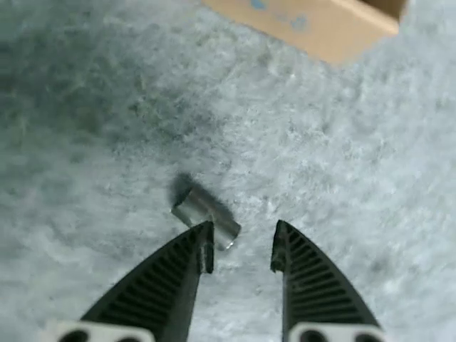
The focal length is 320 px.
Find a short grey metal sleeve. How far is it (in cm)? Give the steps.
Pixel: (197, 208)
Edge pixels: (182, 197), (233, 241)
Size in the image = sqrt((233 - 182)^2 + (241 - 197)^2) = 67 px
True size ≈ 3.4 cm
Distance = focal length * true size / size in the image = 320 * 3.4 / 67 = 16.2 cm
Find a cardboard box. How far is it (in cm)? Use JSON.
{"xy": [335, 30], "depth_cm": 15.4}
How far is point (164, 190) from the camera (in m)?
0.169
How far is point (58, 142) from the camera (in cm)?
15.7
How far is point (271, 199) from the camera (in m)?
0.182
